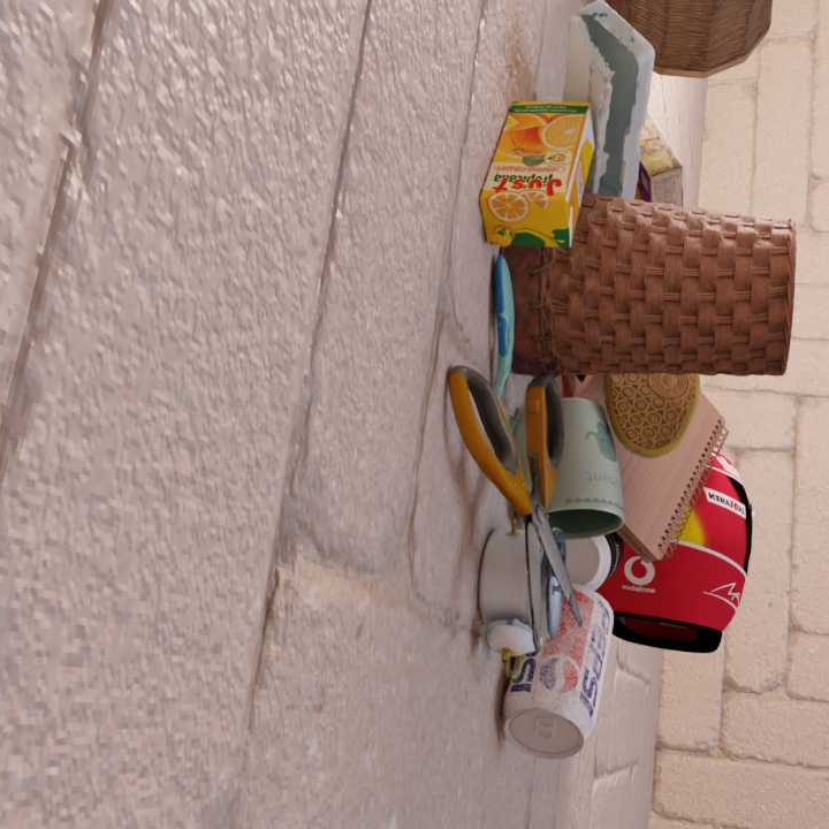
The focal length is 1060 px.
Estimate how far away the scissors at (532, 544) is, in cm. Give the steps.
Edge pixels: (478, 371), (518, 653)
Real size parallel to the image plane ≈ 19.7 cm
Size in the image = √((518 − 478)² + (653 − 371)²) = 285 px
Distance = focal length × real size ÷ size in the image = 1060 × 19.7 ÷ 285 = 73.3 cm
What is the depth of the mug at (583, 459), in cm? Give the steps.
Edge pixels: (575, 396), (584, 539)
Real size parallel to the image plane ≈ 11.8 cm
Size in the image = √((584 − 575)² + (539 − 396)²) = 143 px
Distance = focal length × real size ÷ size in the image = 1060 × 11.8 ÷ 143 = 87.5 cm
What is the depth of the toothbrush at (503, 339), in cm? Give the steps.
Edge pixels: (503, 255), (502, 406)
Real size parallel to the image plane ≈ 10.9 cm
Size in the image = √((503 − 502)² + (406 − 255)²) = 151 px
Distance = focal length × real size ÷ size in the image = 1060 × 10.9 ÷ 151 = 76.5 cm
